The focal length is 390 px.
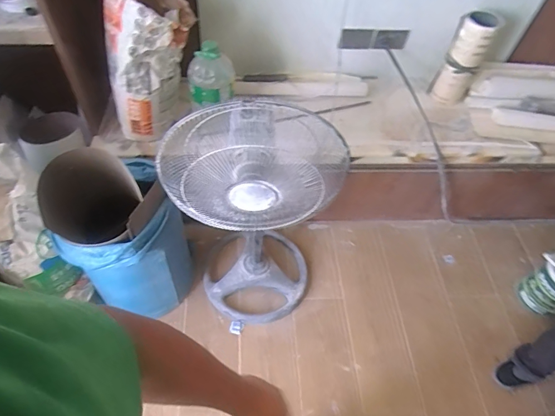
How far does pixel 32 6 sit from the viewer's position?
3.545 ft

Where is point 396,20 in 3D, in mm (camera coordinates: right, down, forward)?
(407, -646, 1378)

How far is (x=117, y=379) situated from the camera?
29.8 centimetres

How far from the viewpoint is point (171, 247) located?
1.09 m

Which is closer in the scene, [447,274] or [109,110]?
[109,110]

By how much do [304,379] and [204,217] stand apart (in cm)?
70.7

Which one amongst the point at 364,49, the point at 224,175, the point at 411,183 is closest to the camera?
the point at 224,175

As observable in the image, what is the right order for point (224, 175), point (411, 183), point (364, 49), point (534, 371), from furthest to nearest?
point (411, 183) → point (364, 49) → point (534, 371) → point (224, 175)

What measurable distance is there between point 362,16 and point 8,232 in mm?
1274

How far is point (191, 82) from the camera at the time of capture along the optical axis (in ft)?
3.85

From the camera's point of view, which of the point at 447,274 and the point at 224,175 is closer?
the point at 224,175

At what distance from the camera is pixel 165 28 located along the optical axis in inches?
40.27

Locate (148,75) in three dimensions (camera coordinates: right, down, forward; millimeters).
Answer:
(-383, -391, 1120)

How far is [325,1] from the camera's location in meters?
1.25

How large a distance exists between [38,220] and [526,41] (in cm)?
174.3

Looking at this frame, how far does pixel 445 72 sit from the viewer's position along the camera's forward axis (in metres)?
1.39

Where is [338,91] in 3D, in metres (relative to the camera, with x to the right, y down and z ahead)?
(0.204, -0.399, 1.348)

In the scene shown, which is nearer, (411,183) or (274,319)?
(274,319)

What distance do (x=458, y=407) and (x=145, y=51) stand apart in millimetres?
1506

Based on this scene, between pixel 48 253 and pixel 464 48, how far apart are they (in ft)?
4.72

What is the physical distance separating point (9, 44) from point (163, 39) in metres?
0.44

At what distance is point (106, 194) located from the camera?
106.5 cm

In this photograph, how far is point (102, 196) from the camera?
1.06m
